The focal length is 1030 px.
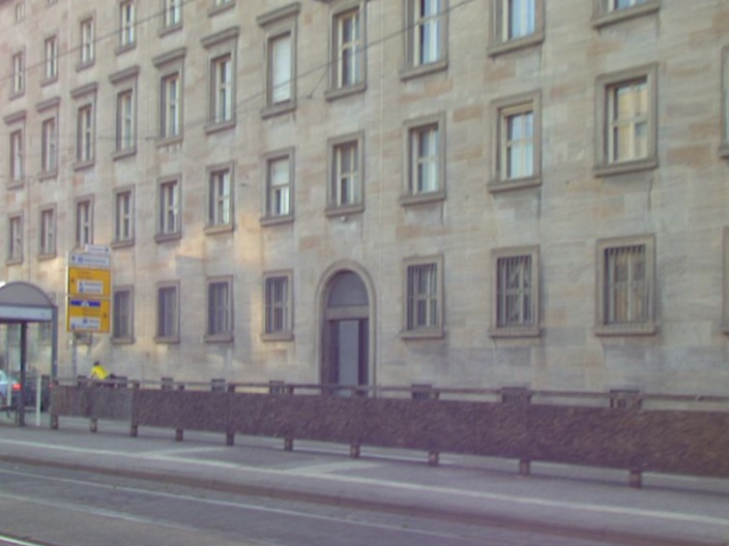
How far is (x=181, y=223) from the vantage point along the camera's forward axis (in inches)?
1606

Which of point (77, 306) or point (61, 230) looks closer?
point (77, 306)

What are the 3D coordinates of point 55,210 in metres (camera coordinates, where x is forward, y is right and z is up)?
(47.95, -14.73, 2.93)

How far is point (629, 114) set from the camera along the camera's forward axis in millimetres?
28077

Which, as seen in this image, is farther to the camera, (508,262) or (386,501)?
(508,262)

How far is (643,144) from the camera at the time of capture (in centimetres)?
2790

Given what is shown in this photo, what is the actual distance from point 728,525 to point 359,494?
3632 mm

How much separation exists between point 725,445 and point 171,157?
33.2m

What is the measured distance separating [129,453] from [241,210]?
22863 mm

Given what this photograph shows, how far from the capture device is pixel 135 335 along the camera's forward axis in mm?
42724

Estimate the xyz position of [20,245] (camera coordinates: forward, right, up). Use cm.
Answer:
(5166, -1777, 141)

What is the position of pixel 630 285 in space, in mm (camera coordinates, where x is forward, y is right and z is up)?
(27604, 6699, -350)

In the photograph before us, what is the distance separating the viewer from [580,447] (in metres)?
12.3

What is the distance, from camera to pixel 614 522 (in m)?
9.55

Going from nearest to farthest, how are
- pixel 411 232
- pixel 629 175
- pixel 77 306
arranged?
pixel 629 175 < pixel 411 232 < pixel 77 306

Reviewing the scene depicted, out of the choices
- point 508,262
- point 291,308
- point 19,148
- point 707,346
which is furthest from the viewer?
point 19,148

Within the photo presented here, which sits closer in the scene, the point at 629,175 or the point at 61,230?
the point at 629,175

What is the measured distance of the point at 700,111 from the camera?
86.6ft

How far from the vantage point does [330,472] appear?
13.3 metres

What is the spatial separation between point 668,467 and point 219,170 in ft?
97.2

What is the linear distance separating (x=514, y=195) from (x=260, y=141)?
37.5 feet

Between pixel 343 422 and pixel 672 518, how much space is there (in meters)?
6.03

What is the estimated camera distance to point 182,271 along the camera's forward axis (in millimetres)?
40617
